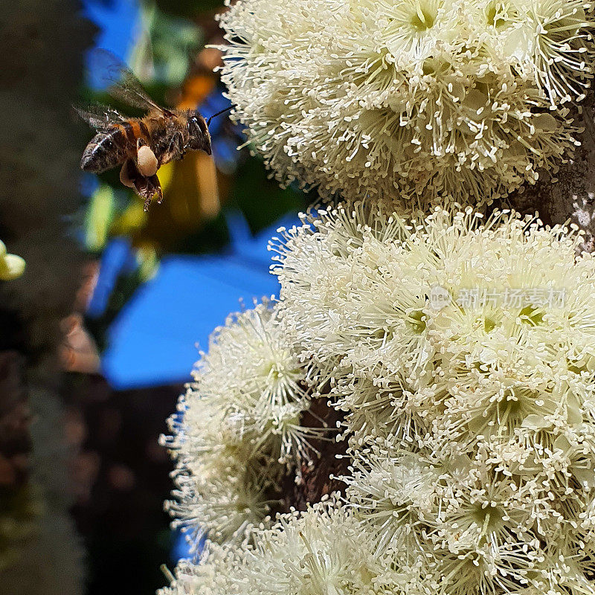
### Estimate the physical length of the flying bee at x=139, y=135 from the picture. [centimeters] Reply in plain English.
It's about 1.4 cm long.

